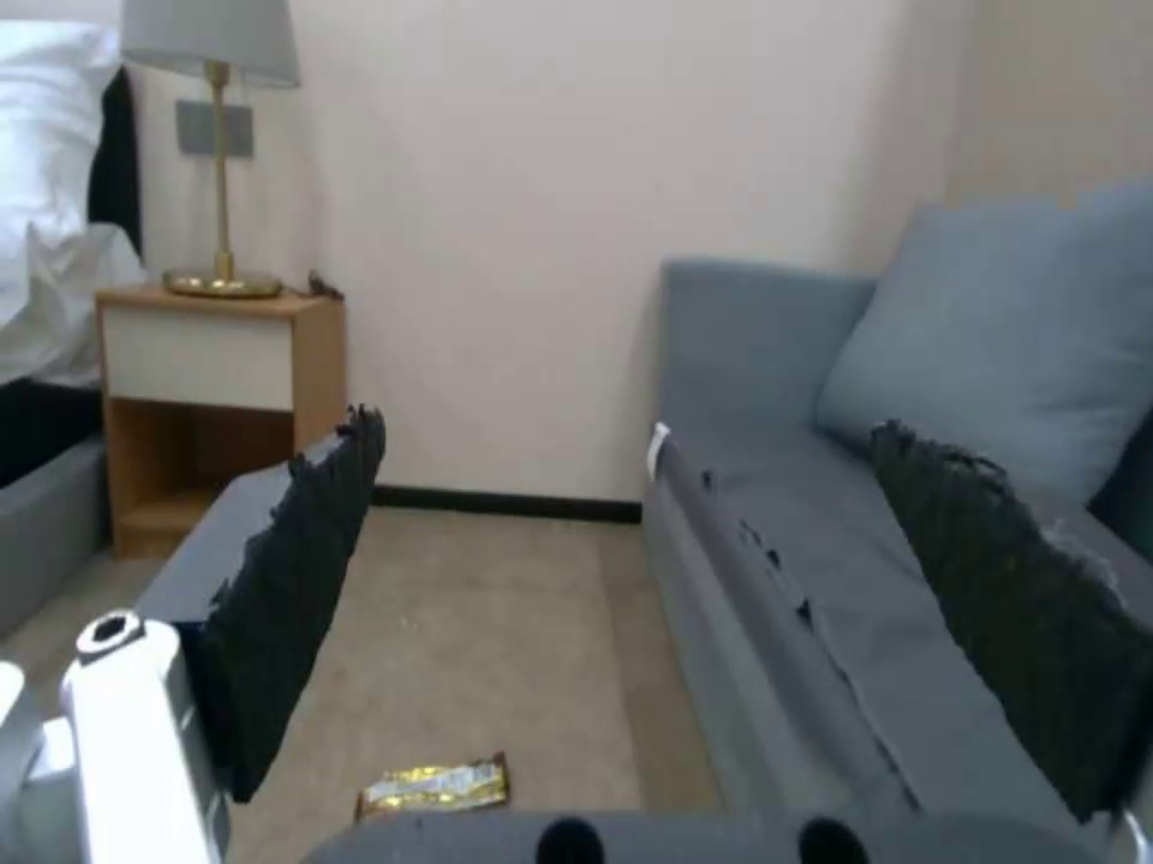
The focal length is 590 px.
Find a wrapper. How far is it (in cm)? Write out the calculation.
Position in the image: (432, 785)
Edges: (357, 802), (510, 777)
Span in pixels = √((510 - 357)² + (802 - 777)²) = 155 px
Actual span ≈ 21.4 cm
Depth = focal length · actual span / span in pixels = 590 · 21.4 / 155 = 81.5 cm
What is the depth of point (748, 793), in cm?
70.4
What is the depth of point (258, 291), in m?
1.28
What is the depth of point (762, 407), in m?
1.46
